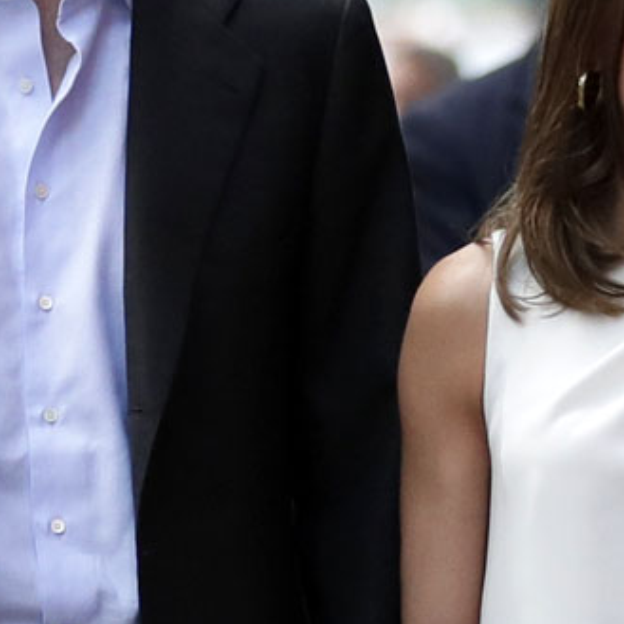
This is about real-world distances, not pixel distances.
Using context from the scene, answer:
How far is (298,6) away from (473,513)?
0.94 metres

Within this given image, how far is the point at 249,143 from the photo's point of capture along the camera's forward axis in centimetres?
833

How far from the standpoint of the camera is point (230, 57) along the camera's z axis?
8.38 meters

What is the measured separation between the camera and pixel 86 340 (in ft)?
26.2

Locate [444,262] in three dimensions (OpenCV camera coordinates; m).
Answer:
(0.17, -0.06, 8.17)

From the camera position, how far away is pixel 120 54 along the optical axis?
8408 millimetres

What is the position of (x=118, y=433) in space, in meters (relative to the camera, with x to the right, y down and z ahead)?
(-0.25, 0.15, 7.97)

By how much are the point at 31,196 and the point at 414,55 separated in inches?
653

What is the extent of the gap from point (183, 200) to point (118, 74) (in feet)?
0.99

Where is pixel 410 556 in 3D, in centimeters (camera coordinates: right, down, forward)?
(13, 31, 804)

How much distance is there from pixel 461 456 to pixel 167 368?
389mm

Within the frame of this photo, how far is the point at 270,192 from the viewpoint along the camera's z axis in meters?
8.30

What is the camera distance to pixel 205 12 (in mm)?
8462

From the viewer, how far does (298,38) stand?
8.51 meters

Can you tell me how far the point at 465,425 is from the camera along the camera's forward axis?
26.0 feet

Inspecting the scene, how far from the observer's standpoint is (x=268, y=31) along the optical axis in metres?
8.50

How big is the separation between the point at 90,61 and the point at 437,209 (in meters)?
4.25

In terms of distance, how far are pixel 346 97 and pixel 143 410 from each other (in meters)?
0.72
